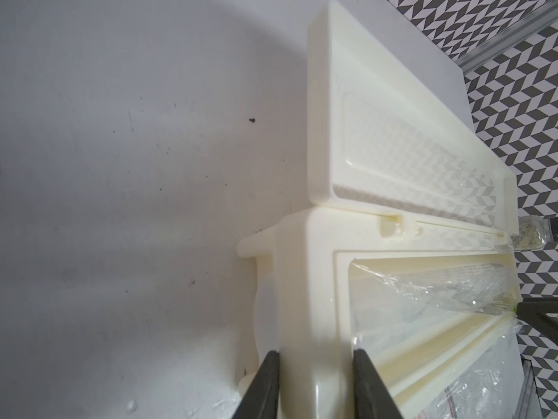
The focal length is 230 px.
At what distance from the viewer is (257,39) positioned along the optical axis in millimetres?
193

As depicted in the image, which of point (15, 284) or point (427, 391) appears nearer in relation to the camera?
point (15, 284)

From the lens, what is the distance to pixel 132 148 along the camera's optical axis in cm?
12.8

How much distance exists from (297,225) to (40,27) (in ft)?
0.474

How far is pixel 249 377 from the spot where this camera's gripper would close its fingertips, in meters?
0.065

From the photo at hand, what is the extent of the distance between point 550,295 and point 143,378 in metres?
0.867

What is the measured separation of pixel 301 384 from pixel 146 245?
98mm

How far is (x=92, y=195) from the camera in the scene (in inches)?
4.56

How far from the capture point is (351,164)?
111mm

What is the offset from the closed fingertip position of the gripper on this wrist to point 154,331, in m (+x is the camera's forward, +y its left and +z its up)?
(0.027, 0.068, -0.005)

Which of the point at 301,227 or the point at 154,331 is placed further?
the point at 154,331

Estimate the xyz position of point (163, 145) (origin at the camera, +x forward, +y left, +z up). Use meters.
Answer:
(0.137, 0.065, 0.034)

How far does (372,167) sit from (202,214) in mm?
100

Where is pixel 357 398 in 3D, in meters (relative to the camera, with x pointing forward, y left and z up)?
(0.074, -0.026, -0.058)

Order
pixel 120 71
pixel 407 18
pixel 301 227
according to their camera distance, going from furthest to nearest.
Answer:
pixel 407 18 → pixel 120 71 → pixel 301 227

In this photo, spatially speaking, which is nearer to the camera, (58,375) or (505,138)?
(58,375)

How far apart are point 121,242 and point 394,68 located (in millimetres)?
160

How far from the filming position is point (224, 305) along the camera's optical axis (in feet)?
0.470

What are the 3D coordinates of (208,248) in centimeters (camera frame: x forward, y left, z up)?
(14.3, 4.2, -2.2)

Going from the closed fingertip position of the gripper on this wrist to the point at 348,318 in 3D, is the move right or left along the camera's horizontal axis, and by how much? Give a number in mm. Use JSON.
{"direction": "right", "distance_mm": 19}

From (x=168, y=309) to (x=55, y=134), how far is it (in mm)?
92

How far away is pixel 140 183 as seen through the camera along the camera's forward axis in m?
0.128

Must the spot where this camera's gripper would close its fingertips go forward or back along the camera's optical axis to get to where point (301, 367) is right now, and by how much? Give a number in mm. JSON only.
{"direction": "back", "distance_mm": 19}

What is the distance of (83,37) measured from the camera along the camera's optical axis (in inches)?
4.91

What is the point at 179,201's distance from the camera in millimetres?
138

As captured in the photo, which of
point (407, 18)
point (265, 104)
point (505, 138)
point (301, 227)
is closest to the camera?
point (301, 227)

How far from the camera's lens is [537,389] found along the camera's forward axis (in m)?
0.566
